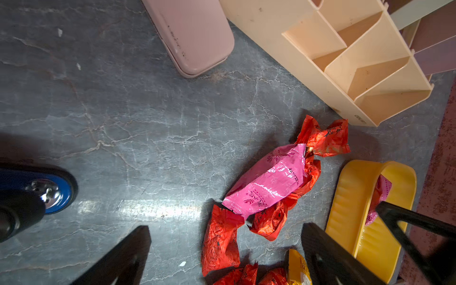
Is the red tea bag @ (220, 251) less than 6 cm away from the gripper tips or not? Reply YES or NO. NO.
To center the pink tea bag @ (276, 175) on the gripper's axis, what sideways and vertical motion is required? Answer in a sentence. To line the gripper up with the pink tea bag @ (276, 175) in its own frame, it should move 6.5 cm to the right and 4.3 cm down.
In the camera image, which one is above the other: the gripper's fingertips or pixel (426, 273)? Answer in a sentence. The gripper's fingertips appear above pixel (426, 273) in the camera image.
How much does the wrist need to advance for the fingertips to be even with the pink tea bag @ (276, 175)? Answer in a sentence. In the gripper's forward direction, the gap from the tips to the pink tea bag @ (276, 175) measures 10.5 cm.
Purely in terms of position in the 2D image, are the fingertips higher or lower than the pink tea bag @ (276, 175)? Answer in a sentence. In the 2D image, the fingertips appear lower than the pink tea bag @ (276, 175).
